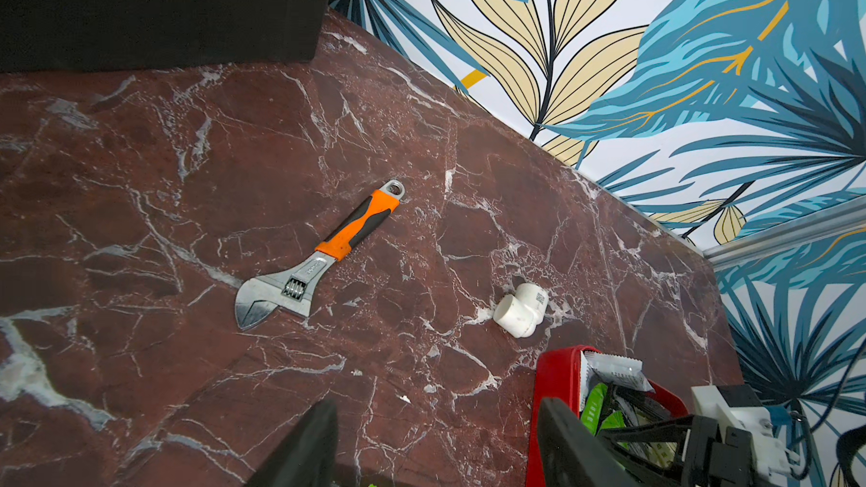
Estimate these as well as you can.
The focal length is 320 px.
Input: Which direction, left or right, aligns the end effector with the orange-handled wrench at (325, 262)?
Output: In the photo, the orange-handled wrench at (325, 262) is found to the left of the gripper.
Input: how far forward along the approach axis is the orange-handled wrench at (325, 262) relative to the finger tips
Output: For the fingertips to be even with the orange-handled wrench at (325, 262), the arm must advance 189 mm.
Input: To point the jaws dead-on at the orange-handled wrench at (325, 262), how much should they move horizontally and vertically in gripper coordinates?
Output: The alignment correction needed for the orange-handled wrench at (325, 262) in the gripper's frame is 100 mm left and 71 mm down.
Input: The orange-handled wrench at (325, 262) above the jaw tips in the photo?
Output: Yes.
